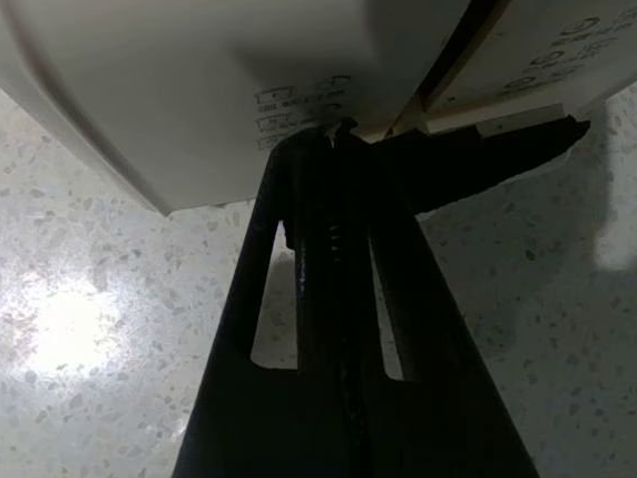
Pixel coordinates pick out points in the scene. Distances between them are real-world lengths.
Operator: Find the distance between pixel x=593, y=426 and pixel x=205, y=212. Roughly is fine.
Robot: 0.14 metres
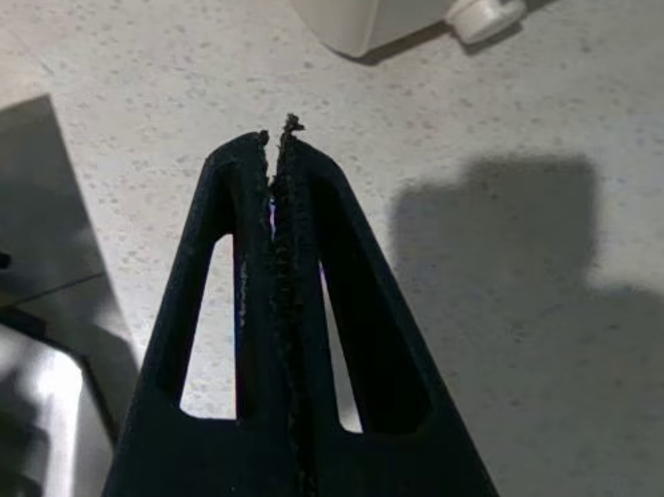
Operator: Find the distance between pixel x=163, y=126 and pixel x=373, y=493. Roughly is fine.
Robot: 0.34 metres
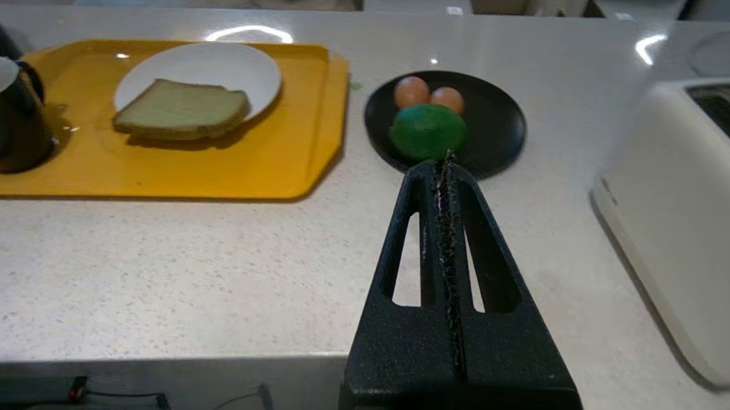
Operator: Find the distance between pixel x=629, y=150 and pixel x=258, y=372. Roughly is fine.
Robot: 0.40 metres
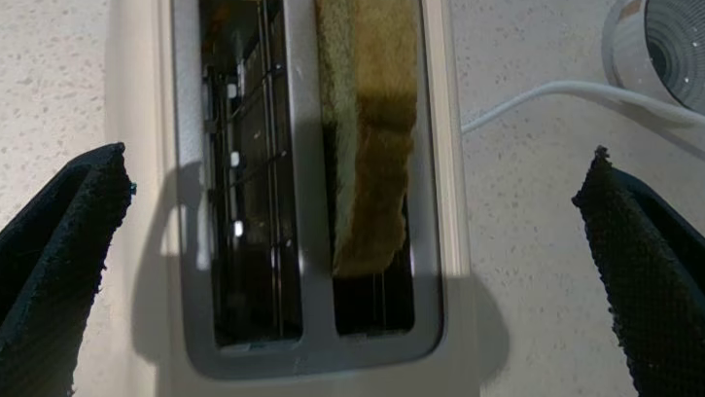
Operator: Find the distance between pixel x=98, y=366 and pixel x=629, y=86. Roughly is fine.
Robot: 0.40 metres
